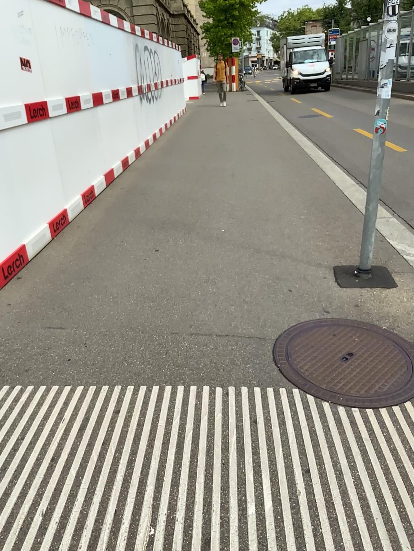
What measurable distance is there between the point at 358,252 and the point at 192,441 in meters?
2.22

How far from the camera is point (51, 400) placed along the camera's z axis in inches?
82.8

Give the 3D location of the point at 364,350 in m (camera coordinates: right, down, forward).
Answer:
(0.82, 0.40, 2.41)

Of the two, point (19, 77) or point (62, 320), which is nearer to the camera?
point (62, 320)

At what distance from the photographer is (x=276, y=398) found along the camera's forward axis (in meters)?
2.09

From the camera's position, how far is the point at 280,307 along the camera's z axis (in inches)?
112

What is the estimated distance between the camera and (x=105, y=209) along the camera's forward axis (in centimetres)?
490

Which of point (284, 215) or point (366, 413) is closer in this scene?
point (366, 413)

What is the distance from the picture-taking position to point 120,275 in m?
3.34

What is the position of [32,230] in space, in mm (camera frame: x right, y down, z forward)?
(-1422, -354, 3727)

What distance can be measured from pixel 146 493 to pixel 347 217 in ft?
11.1

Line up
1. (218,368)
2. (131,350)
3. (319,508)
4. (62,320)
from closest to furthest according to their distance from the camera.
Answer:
1. (319,508)
2. (218,368)
3. (131,350)
4. (62,320)

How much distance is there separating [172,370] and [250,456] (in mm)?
663

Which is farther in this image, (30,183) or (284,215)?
(284,215)

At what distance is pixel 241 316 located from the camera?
9.06 feet

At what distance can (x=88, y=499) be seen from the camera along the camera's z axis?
5.30 ft

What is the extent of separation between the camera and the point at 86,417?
1995 millimetres

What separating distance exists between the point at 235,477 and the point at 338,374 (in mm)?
810

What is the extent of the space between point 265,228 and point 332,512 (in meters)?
2.89

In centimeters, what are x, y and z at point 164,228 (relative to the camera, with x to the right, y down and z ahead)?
(-41, -43, 427)

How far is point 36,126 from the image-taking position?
388 cm

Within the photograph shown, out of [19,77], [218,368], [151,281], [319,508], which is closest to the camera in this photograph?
[319,508]

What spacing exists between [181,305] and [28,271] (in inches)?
52.1
